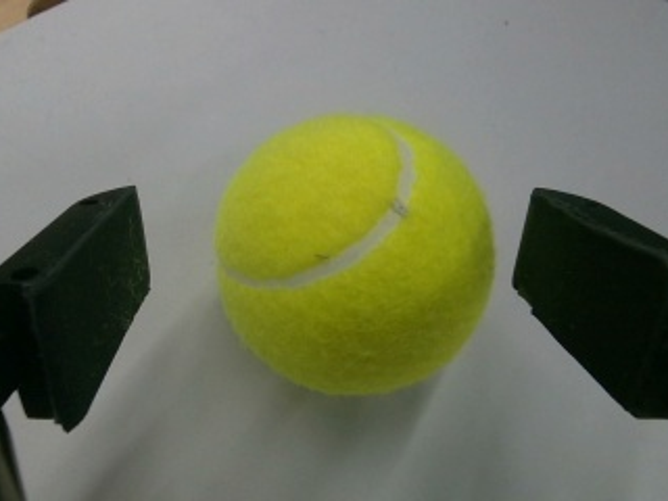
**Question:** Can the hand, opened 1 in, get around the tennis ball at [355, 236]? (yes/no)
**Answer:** no

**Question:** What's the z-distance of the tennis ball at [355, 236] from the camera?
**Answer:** It's 8.1 cm away.

